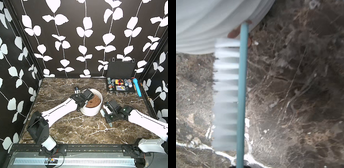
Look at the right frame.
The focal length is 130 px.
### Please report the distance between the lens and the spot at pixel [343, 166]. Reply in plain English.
Roughly 183 mm from the viewpoint.

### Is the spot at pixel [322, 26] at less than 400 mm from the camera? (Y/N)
Y

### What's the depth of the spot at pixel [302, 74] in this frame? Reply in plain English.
It's roughly 179 mm from the lens.

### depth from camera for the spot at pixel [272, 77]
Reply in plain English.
Approximately 180 mm.

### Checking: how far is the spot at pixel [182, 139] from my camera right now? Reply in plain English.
That's 187 mm.

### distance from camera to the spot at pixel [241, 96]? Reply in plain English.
It's about 72 mm away.

